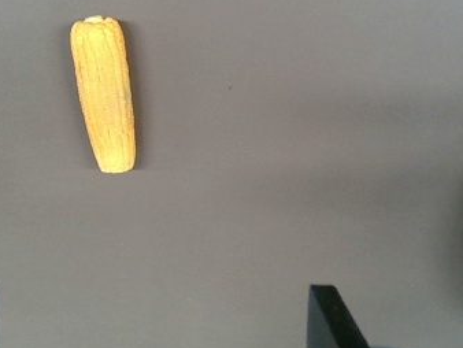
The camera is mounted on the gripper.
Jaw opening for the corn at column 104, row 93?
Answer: 50 mm.
